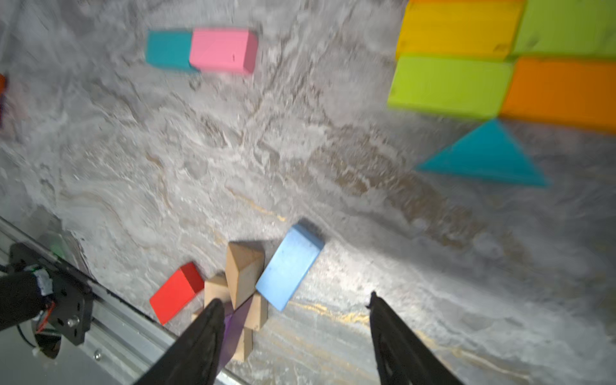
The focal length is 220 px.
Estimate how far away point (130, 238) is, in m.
0.251
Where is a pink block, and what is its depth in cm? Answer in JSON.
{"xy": [223, 50], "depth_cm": 18.8}
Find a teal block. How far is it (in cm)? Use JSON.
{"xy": [167, 51], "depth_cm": 20.8}
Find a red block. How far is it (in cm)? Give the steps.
Pixel: (184, 284)
Endpoints: (166, 282), (187, 304)
Size in pixels = sqrt((187 - 166)^2 + (304 - 282)^2) = 30 px
Actual size: about 3.0 cm
Distance = focal length * actual size / size in pixels = 220 * 3.0 / 30 = 22.0 cm
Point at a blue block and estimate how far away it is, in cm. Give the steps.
Pixel: (294, 258)
Endpoints: (267, 299), (310, 233)
Size in pixels = sqrt((310 - 267)^2 + (299 - 233)^2) = 79 px
Actual size: about 6.4 cm
Distance = focal length * actual size / size in pixels = 220 * 6.4 / 79 = 17.8 cm
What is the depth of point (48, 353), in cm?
29.4
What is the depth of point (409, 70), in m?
0.140
